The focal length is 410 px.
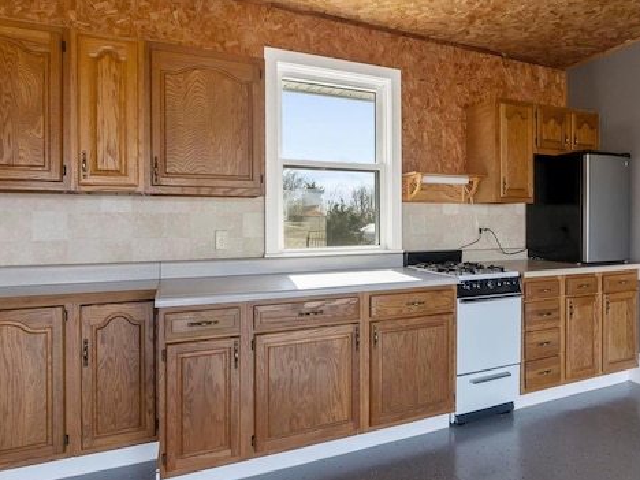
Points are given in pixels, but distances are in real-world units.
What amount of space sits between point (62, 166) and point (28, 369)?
978 mm

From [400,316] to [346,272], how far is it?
1.75ft

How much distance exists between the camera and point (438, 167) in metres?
3.29

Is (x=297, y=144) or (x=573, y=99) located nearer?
(x=297, y=144)

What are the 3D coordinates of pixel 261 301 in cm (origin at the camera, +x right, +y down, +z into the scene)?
(-29, 31, 212)

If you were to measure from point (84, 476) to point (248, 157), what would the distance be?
72.9 inches

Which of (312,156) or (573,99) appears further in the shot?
(573,99)

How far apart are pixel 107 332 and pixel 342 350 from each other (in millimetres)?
1191

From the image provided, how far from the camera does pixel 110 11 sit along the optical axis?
2.46 metres

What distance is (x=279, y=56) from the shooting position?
2748 mm

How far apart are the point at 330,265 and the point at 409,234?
74cm

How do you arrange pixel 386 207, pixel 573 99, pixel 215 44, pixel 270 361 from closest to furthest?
1. pixel 270 361
2. pixel 215 44
3. pixel 386 207
4. pixel 573 99

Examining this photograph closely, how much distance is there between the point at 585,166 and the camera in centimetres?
308

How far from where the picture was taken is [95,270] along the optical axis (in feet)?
7.96

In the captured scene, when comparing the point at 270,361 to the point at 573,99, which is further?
the point at 573,99

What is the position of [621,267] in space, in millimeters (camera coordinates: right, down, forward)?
(2397, 215, 3132)

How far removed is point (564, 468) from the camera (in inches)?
84.6

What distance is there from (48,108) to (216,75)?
2.74ft

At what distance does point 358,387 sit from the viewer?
2.33 meters

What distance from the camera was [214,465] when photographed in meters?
2.08

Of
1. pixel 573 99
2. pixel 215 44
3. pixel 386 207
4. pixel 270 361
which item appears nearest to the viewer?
pixel 270 361

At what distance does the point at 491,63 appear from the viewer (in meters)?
3.44

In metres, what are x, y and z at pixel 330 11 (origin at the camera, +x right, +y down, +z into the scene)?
(0.08, -1.59, 2.81)
